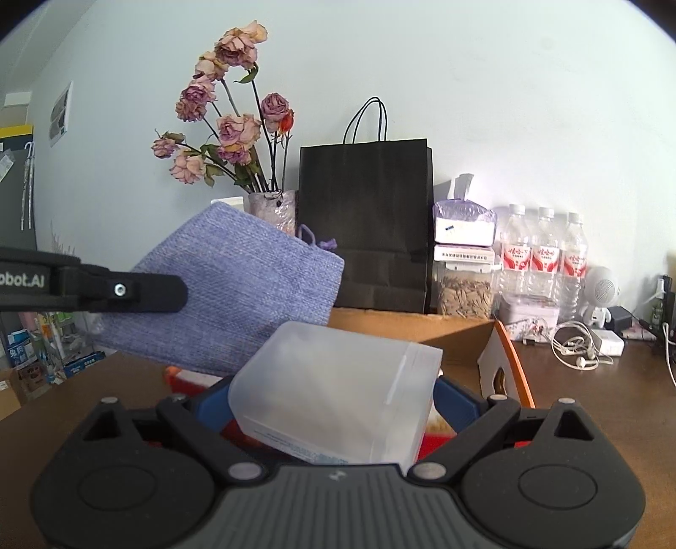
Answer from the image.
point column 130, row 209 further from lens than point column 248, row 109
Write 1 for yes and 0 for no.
1
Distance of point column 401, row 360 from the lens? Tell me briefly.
Somewhere near 11.9 centimetres.
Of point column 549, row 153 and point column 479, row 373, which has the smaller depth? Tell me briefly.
Closer: point column 479, row 373
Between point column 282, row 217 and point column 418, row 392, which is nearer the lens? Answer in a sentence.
Pretty sure it's point column 418, row 392.
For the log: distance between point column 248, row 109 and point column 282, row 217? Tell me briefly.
About 34.5 centimetres apart.
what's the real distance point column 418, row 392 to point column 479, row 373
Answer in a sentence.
That's roughly 32.2 centimetres.
